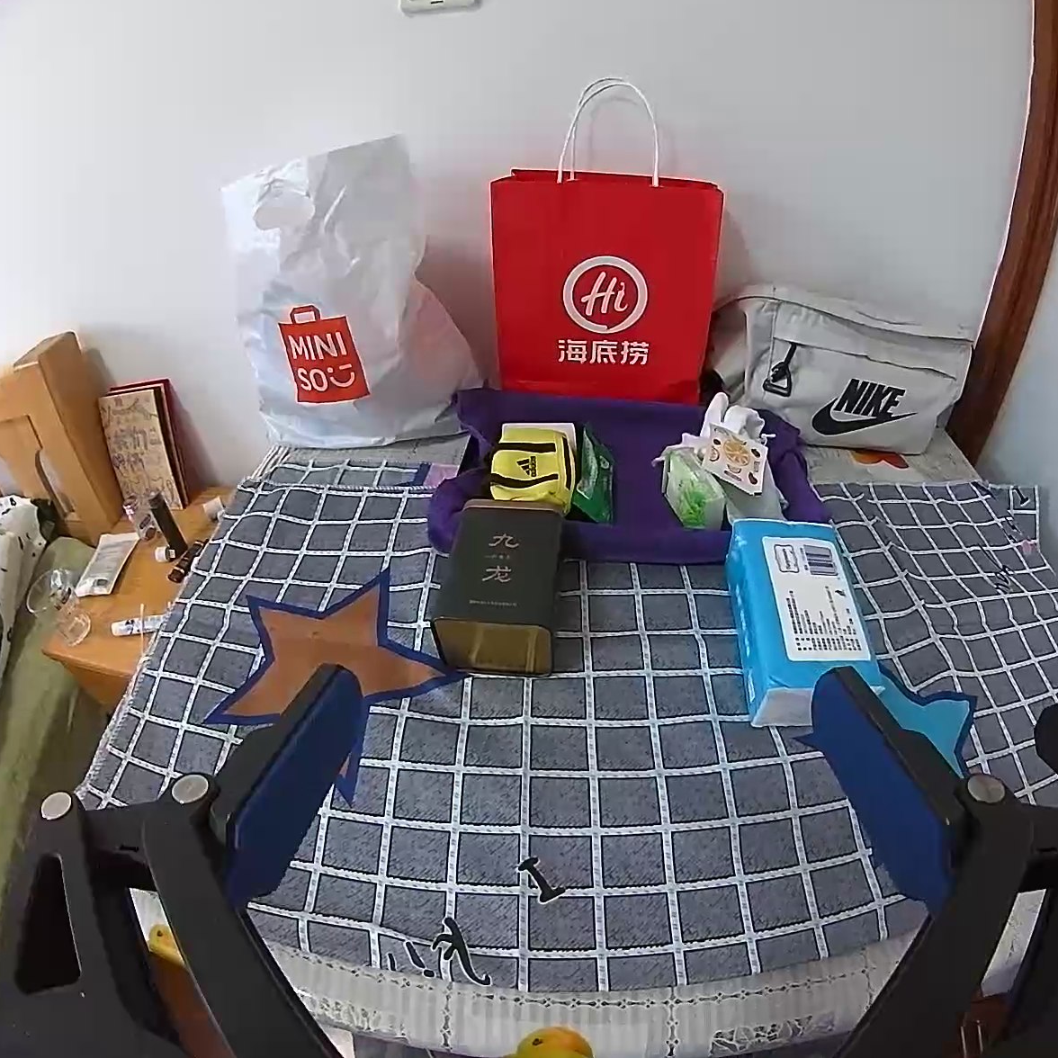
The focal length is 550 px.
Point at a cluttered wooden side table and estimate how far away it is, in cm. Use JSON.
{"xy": [121, 610], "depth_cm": 57.1}
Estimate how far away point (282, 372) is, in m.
0.50
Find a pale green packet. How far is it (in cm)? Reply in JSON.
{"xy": [692, 493], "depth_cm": 47.7}
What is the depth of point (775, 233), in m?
0.60
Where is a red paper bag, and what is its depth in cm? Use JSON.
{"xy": [606, 284], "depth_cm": 52.5}
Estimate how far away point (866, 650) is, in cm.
33.9
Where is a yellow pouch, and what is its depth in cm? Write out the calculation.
Pixel: (530, 469)
Endpoints: (491, 455), (575, 470)
Span in pixels = √((575 − 491)² + (470 − 455)²) = 85 px
Real span ≈ 7.6 cm
Distance from the camera = focal length × real span / span in pixels = 550 × 7.6 / 85 = 49.2 cm
